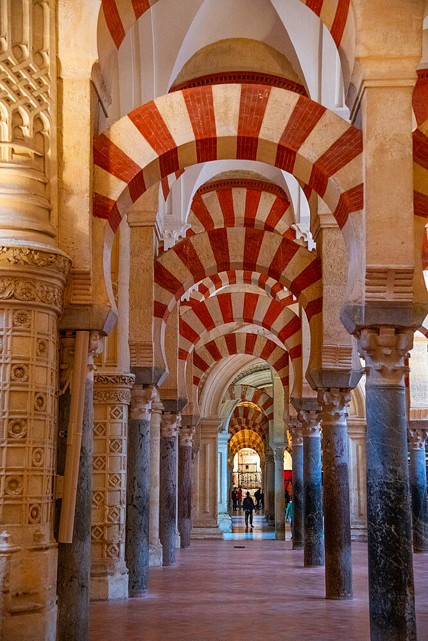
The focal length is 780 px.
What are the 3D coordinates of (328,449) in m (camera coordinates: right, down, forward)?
(1.28, 1.44, 8.69)

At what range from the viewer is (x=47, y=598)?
5.00 metres

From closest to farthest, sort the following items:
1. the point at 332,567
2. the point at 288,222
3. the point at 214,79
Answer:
the point at 332,567 → the point at 214,79 → the point at 288,222

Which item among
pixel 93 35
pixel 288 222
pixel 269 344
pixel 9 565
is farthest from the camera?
pixel 269 344

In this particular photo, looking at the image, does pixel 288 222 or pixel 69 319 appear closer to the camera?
pixel 69 319

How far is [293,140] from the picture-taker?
244 inches

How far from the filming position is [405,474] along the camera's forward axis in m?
5.59

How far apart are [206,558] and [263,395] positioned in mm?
13893

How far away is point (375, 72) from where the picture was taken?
5781 mm

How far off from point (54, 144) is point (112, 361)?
3.40 metres

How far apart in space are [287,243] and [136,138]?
14.0 feet

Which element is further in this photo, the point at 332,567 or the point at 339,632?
the point at 332,567

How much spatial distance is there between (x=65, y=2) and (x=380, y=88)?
8.07ft

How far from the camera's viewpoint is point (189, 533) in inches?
628

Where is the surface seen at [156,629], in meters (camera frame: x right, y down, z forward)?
(-0.48, 2.58, 6.48)

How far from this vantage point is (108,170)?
6.10 metres

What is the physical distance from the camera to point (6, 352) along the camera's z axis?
5082 mm

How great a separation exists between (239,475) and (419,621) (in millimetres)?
35590

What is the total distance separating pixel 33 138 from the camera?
561 cm

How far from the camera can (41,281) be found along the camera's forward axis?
5.27m

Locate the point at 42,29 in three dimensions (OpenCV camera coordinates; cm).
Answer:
(-127, -217, 578)

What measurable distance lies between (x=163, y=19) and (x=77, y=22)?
3526mm

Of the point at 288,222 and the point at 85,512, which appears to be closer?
the point at 85,512
